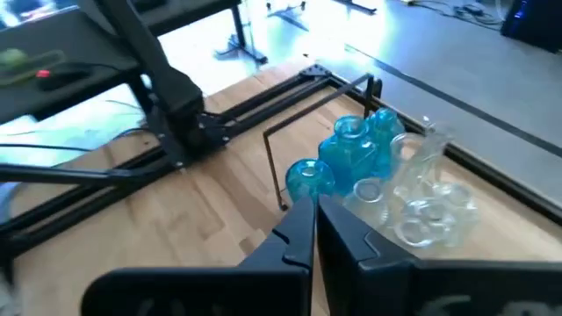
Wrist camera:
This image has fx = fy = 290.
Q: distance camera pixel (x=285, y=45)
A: It's about 266.4 centimetres away.
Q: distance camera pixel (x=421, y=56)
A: It's about 231.1 centimetres away.
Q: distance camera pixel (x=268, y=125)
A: It's about 64.8 centimetres away.
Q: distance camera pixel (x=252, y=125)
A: It's about 64.5 centimetres away.
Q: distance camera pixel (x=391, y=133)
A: It's about 41.7 centimetres away.
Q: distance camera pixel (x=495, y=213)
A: It's about 45.7 centimetres away.
